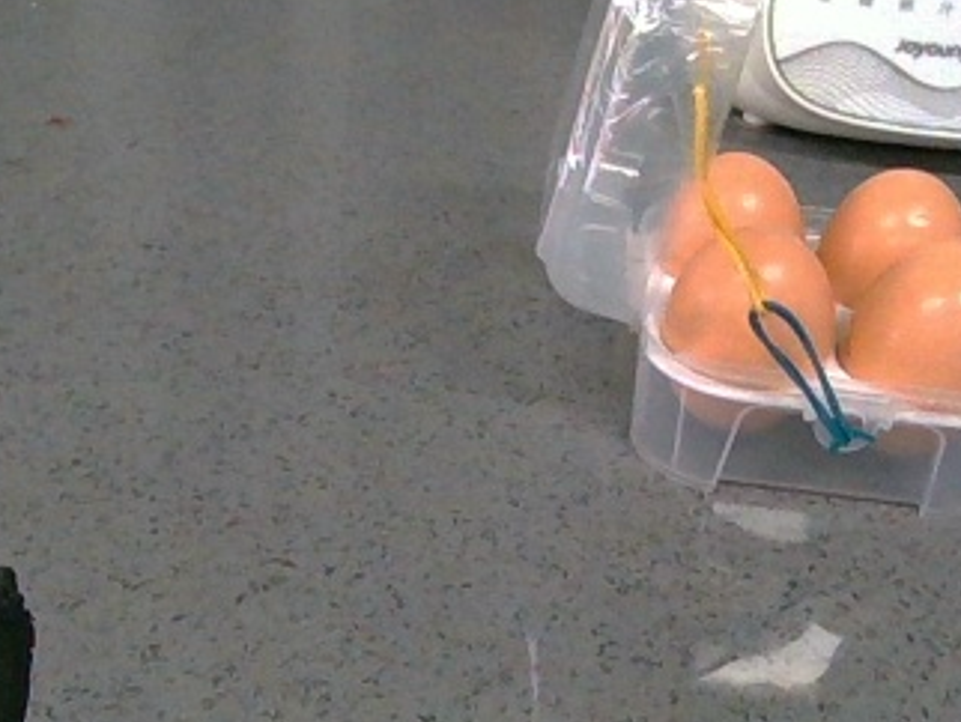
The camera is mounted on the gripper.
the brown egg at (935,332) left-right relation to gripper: right
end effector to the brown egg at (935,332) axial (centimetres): 18.0
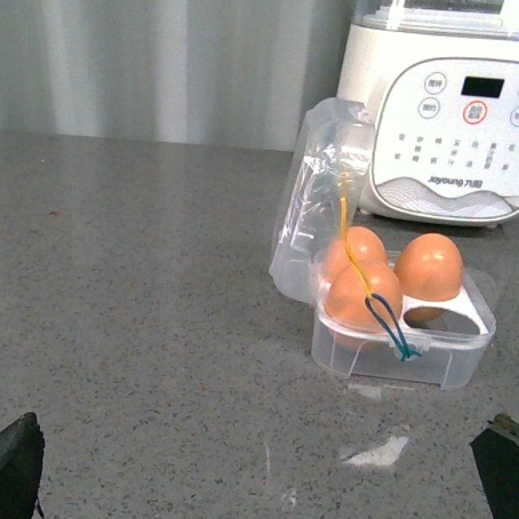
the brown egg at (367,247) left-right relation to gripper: right
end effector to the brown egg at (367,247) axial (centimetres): 22.9
